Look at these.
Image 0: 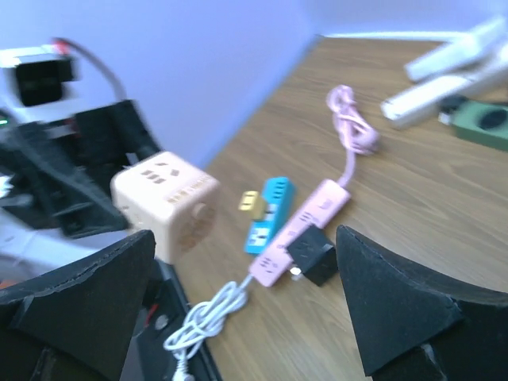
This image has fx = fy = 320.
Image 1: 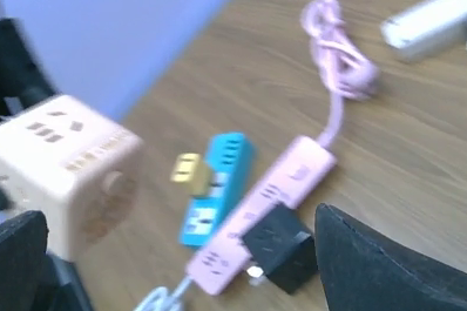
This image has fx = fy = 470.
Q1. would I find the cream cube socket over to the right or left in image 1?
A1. Left

